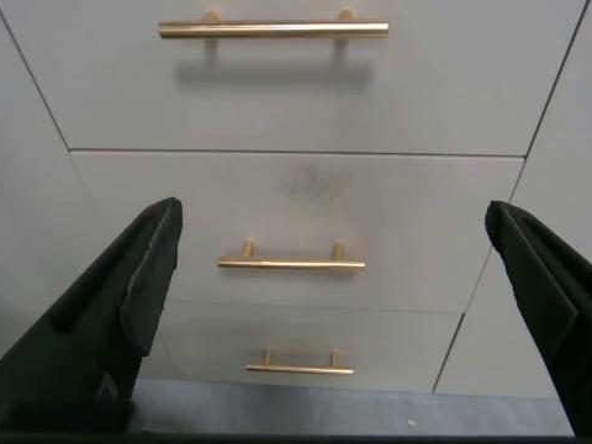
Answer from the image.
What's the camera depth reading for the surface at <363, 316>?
About 45.4 cm
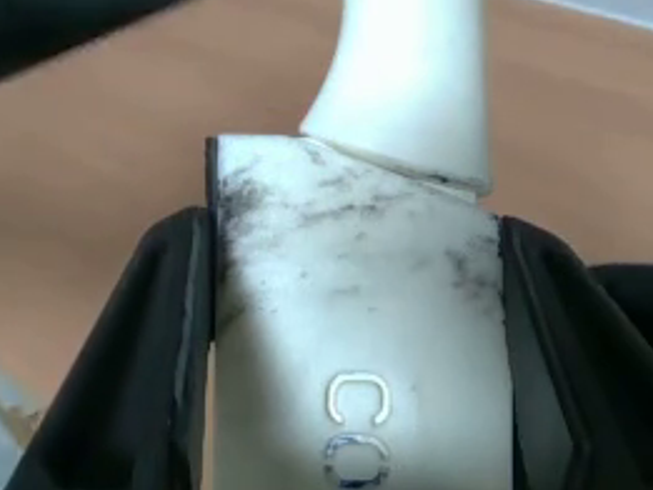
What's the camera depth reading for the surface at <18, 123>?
About 82.7 cm
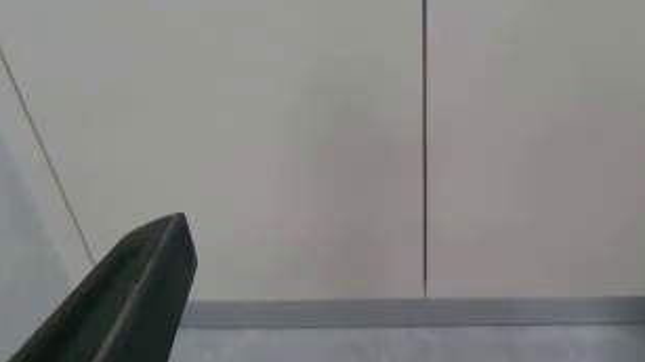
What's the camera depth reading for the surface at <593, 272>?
About 79.6 cm
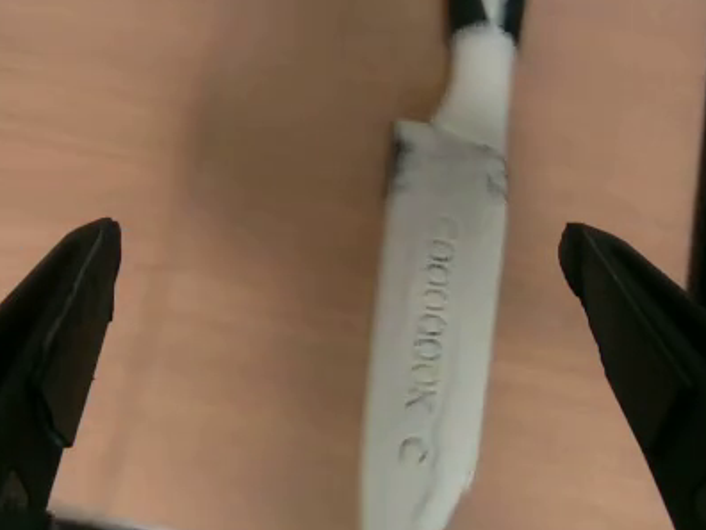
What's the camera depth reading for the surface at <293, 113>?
About 22.2 cm
